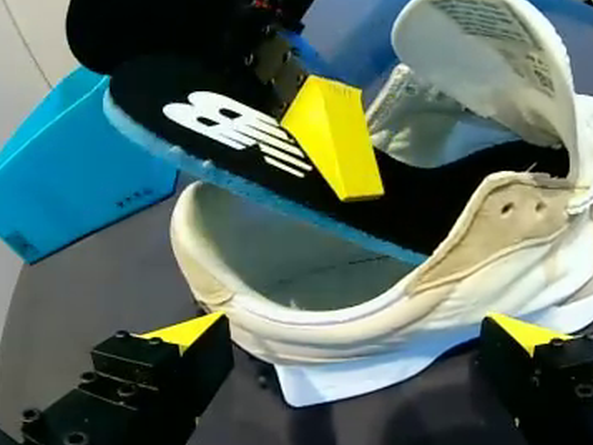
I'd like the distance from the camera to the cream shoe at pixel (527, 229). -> approx. 9.4 centimeters
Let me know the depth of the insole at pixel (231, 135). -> approx. 10.0 centimeters
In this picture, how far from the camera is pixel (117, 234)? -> approx. 35.9 centimeters
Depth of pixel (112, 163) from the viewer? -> approx. 32.2 centimeters
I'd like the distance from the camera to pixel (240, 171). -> approx. 9.1 centimeters
